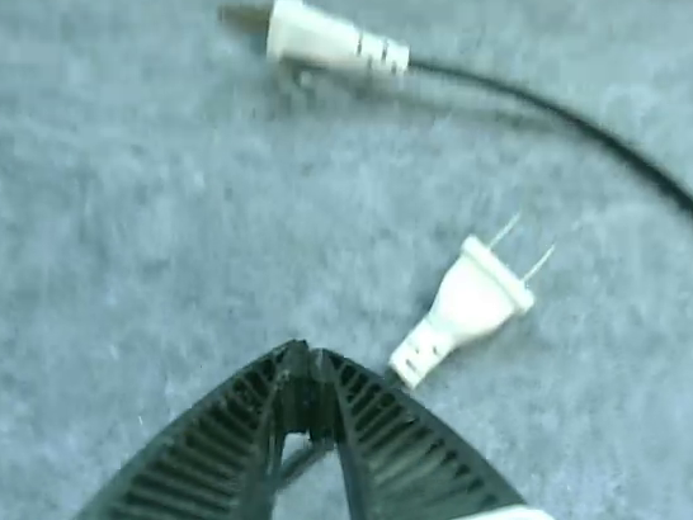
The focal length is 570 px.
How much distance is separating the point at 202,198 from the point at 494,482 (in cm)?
11.1

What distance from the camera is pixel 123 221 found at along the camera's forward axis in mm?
160

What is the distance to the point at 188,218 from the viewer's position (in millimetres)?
161

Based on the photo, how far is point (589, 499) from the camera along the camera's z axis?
6.16 inches

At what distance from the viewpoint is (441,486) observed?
3.35 inches

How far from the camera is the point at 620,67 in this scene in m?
0.175

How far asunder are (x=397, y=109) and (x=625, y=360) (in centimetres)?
9.8

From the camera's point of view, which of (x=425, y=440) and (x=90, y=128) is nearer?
(x=425, y=440)

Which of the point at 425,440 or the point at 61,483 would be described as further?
the point at 61,483

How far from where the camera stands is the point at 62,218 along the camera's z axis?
159 mm

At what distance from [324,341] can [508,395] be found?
54mm

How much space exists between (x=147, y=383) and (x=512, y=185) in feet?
0.383

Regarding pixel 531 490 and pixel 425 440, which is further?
pixel 531 490

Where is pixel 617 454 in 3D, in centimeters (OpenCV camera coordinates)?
(7.5, 5.4, 15.9)

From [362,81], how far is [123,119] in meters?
0.070

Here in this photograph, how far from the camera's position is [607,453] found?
159 millimetres

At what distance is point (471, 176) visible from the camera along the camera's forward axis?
0.168 metres

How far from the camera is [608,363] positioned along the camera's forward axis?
6.42 inches

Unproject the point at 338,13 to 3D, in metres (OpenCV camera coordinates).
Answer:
(-0.002, -0.075, 0.172)

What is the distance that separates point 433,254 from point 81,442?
4.18 inches

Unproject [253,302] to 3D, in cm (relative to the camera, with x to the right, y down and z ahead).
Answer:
(-2.6, 1.2, 15.9)
